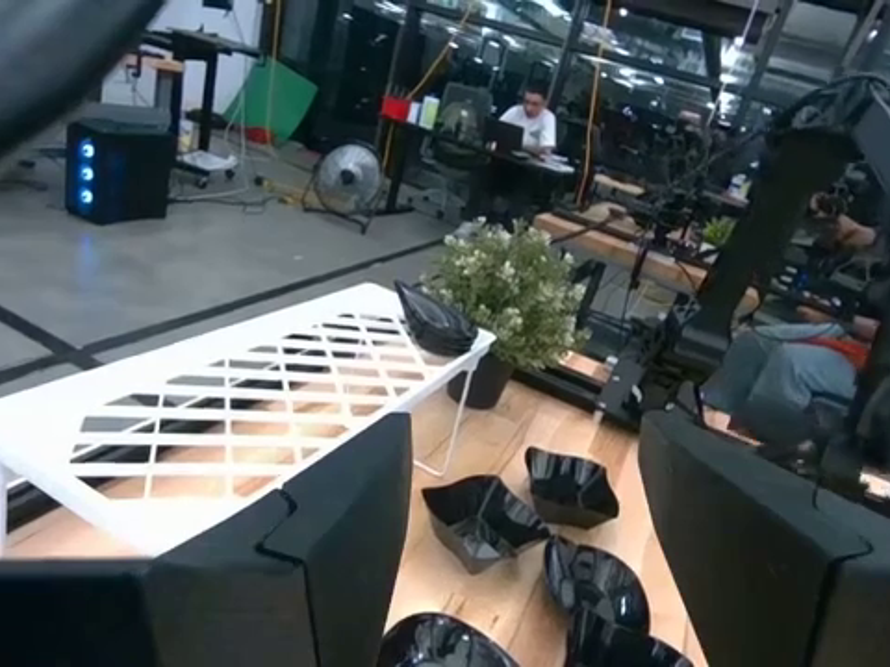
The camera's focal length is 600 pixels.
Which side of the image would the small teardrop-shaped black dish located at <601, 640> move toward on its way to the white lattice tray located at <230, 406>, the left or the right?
Left
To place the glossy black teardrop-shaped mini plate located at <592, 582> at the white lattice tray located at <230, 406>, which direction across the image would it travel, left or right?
Left
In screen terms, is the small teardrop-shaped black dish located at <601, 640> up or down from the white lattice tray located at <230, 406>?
Down
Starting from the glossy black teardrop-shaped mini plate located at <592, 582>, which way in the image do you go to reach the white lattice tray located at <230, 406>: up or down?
Up
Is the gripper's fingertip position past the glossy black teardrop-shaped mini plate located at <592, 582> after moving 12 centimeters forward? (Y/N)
N
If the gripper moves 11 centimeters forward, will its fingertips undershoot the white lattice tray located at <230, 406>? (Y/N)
Y
